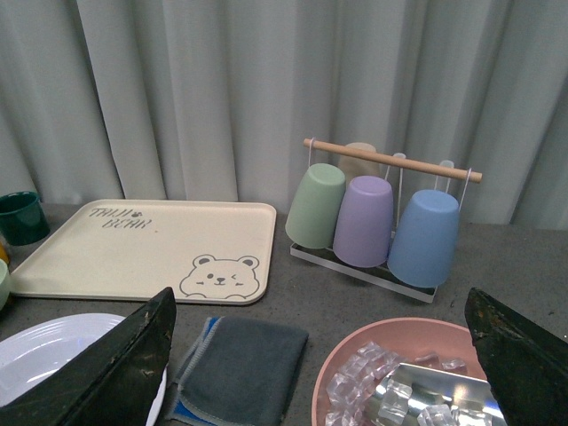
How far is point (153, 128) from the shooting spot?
64.7cm

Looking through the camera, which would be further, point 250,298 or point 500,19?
point 500,19

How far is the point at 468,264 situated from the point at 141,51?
2.083 feet

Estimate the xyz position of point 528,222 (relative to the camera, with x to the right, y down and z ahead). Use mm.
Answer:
(477, 10, 685)

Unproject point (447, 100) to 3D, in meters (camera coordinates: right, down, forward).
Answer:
(0.270, -0.193, 0.581)

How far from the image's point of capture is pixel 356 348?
32.4 centimetres

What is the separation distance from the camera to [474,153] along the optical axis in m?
0.660

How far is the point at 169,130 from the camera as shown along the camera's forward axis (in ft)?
2.104

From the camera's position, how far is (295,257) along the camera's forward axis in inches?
22.80

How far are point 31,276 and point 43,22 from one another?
0.384m

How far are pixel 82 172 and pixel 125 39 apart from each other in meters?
0.277

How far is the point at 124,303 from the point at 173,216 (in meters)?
0.227

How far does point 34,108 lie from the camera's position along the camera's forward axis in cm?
62.3

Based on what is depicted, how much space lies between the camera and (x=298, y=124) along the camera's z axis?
602mm

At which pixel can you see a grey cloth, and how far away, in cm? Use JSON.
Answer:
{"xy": [238, 367], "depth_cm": 38.1}

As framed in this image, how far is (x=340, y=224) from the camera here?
0.470 metres

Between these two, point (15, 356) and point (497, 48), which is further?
point (497, 48)

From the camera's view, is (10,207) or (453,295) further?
(10,207)
